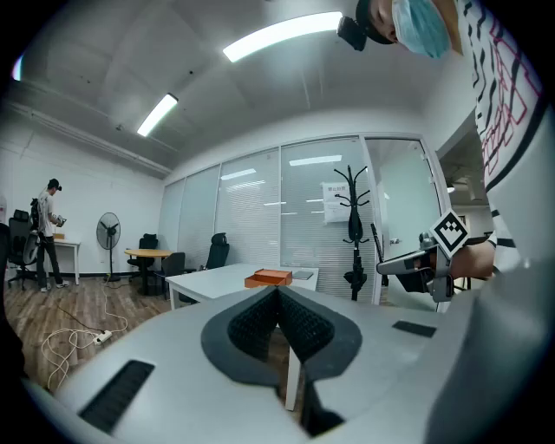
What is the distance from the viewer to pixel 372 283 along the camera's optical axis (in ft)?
3.792

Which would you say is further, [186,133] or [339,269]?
[186,133]

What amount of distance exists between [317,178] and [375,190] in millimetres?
697

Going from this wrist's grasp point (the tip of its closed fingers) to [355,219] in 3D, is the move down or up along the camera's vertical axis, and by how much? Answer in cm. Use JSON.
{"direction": "up", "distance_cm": 7.2}

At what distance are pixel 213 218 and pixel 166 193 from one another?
2064 millimetres

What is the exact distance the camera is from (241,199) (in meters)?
1.852

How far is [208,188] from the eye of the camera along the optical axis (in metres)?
2.147

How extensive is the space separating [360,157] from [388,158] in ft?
1.370

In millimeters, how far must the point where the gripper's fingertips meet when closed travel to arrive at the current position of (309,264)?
1425

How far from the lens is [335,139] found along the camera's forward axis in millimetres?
1503

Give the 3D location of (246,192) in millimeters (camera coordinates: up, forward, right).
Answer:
(433, 1842, -449)

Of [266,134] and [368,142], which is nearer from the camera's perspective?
[368,142]

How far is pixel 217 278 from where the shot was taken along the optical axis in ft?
3.031

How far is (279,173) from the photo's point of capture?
1700 millimetres

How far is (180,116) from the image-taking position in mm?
2045

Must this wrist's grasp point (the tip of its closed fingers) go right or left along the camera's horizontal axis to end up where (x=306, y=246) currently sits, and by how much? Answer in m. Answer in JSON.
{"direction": "right", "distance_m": 0.321}

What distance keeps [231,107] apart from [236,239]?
8.793ft

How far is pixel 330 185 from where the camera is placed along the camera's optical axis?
144.7 centimetres

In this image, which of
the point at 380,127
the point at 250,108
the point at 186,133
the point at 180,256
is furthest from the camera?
the point at 186,133

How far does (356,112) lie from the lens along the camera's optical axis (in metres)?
1.429

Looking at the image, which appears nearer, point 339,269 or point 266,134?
point 339,269

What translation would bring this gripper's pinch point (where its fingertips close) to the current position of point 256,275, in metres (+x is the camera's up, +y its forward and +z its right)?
(-0.329, 0.778, -0.161)

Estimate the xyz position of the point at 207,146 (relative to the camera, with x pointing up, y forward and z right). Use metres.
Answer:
(1.616, 2.398, -1.506)

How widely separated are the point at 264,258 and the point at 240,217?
67.9 centimetres

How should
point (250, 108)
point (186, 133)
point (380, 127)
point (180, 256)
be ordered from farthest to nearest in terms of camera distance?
point (186, 133)
point (250, 108)
point (180, 256)
point (380, 127)

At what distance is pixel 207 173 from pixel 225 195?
0.749m

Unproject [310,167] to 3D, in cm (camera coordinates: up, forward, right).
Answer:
(68.9, 156.7, 42.1)
